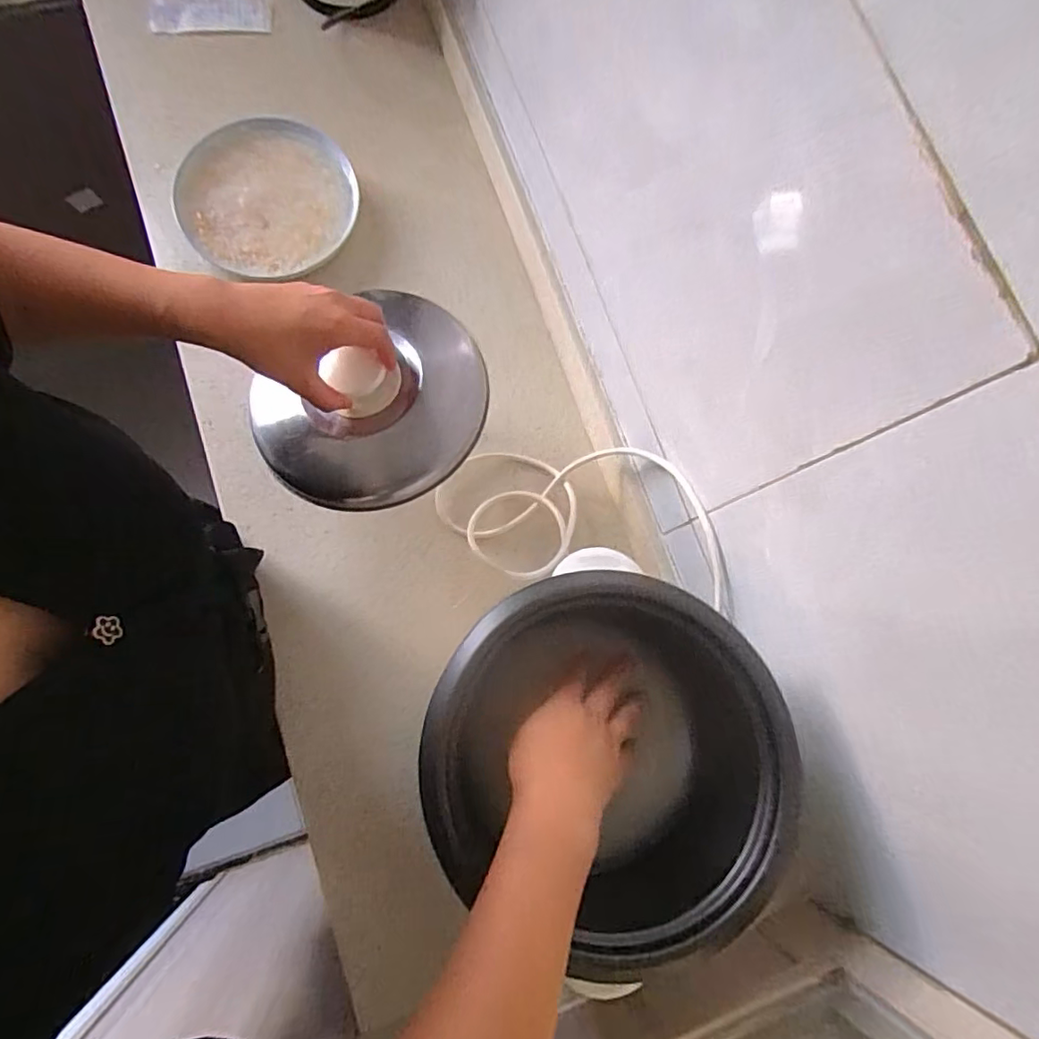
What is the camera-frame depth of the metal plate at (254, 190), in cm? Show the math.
Edges: (172, 199), (360, 199)
True size across the view: about 20.3 cm
Size in pixels = 360 - 172 = 188 px
Focal length: about 590 px
Distance from the camera = focal length * true size / size in pixels = 590 * 20.3 / 188 = 63.7 cm
